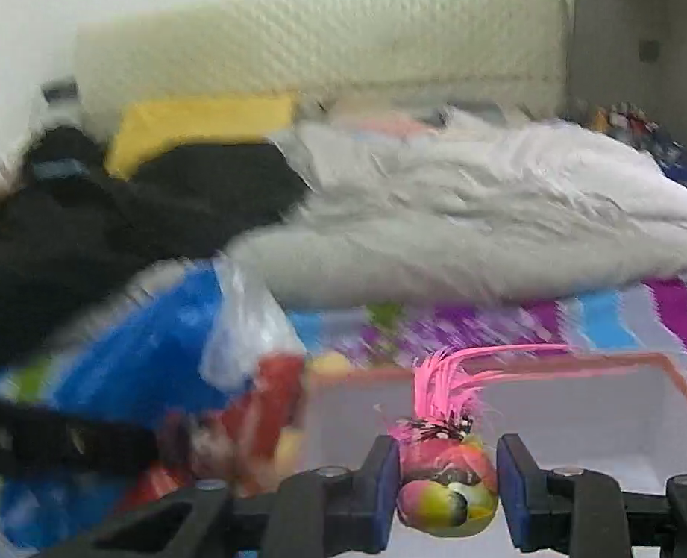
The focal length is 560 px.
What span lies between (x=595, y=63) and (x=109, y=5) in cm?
190.1

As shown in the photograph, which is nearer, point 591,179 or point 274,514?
point 274,514

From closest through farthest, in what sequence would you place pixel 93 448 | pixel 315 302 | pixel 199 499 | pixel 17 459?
pixel 199 499 < pixel 17 459 < pixel 93 448 < pixel 315 302

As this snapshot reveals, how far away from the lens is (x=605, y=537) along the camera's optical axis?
6.6 centimetres

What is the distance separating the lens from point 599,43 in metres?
1.81

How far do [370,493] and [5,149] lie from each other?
2.25m

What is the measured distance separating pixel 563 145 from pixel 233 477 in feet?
4.06

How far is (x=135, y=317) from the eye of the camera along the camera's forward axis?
0.20 m

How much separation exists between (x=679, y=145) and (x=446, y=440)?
200.9 cm

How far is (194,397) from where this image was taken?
0.641ft

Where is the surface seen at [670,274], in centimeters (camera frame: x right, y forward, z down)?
(49.3, 73.8, -1.2)

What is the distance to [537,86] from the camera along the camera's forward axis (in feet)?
6.15

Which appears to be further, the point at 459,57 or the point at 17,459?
the point at 459,57

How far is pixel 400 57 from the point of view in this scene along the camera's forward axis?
1.86 m

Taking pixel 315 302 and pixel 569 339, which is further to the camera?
pixel 315 302

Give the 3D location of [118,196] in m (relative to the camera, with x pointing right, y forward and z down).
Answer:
(-0.346, 0.791, -0.127)

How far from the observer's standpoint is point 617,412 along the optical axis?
44.3cm

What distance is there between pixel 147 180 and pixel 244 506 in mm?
1020

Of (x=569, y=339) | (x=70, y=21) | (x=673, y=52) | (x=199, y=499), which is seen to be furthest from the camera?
(x=70, y=21)

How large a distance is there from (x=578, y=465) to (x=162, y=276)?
0.57 metres

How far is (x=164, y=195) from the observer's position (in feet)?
2.82

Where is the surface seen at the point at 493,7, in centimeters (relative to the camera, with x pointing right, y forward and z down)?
(49.9, 177.9, -98.9)

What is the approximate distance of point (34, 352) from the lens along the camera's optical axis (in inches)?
28.44
